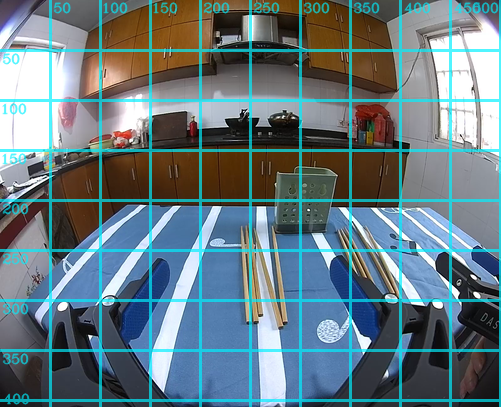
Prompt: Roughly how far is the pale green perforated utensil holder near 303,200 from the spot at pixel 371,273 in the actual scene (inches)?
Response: 8.4 in

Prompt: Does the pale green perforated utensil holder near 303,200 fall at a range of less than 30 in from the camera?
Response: Yes

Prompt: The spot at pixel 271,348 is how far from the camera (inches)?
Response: 7.3 in

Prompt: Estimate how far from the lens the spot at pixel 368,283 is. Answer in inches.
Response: 2.9 in

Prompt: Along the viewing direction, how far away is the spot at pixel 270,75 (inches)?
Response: 67.9 in

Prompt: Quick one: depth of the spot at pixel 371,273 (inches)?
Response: 11.5 in

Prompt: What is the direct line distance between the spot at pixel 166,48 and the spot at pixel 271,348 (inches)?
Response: 82.2 in

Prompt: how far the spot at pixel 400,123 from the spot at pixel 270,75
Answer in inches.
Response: 61.2 in

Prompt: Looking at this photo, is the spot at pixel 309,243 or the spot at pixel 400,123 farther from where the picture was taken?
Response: The spot at pixel 400,123

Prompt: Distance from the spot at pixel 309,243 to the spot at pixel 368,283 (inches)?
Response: 13.2 in

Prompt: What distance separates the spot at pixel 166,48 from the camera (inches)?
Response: 48.9 in

